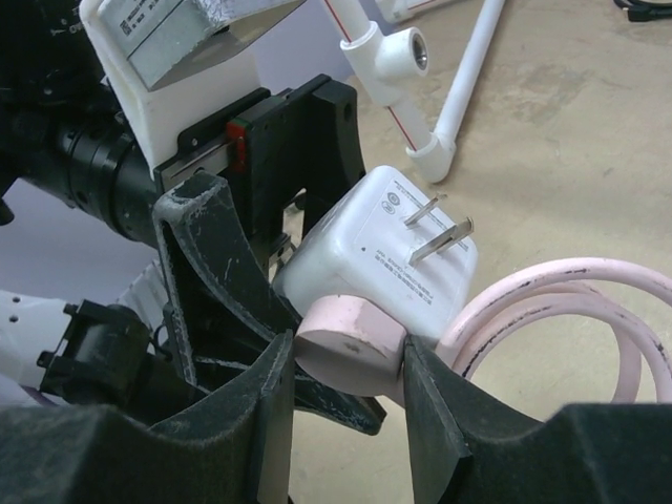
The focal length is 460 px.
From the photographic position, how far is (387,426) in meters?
0.35

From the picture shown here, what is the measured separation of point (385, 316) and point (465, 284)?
0.04m

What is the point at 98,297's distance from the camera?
2.298ft

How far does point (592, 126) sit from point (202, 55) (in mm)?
391

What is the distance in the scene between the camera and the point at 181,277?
0.15 meters

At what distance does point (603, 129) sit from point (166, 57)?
40.0 cm

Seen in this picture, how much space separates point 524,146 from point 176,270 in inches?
15.36

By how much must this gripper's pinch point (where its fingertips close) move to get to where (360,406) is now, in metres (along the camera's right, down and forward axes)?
(0.004, 0.032, 0.028)

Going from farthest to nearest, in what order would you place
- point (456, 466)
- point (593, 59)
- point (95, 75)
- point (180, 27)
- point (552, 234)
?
1. point (593, 59)
2. point (552, 234)
3. point (95, 75)
4. point (180, 27)
5. point (456, 466)

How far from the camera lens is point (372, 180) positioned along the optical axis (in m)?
0.17

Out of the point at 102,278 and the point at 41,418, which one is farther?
the point at 102,278

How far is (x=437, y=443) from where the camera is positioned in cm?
8.0

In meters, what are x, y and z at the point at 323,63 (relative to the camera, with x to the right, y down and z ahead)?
(-0.019, -0.300, 0.730)

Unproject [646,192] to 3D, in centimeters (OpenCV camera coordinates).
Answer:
(23.9, -4.6, 33.7)

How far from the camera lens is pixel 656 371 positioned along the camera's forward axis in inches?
5.81

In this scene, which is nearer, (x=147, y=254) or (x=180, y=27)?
(x=180, y=27)

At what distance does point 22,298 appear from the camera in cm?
38.9

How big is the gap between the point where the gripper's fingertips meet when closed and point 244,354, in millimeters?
53

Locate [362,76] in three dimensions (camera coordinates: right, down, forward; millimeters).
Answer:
(22, -145, 377)

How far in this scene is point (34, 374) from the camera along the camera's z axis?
36.8 cm

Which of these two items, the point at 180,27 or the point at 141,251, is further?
the point at 141,251

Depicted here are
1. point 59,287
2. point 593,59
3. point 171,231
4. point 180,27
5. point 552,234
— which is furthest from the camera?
point 59,287

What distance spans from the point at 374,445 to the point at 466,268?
22.6 cm

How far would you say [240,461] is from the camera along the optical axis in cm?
6.8

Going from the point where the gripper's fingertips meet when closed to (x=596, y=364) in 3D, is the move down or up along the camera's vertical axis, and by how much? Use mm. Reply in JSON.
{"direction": "down", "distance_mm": 46}

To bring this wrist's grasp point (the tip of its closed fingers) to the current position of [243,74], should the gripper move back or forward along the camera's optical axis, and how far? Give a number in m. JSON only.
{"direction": "forward", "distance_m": 0.021}

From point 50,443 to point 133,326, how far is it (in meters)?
0.42
